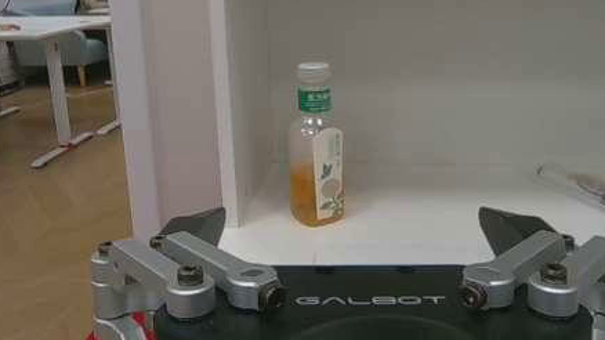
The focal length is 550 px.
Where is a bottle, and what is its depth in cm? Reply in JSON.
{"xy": [315, 141], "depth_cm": 66.0}
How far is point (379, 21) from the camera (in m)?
0.85
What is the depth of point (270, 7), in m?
0.86
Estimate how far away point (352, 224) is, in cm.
69.6
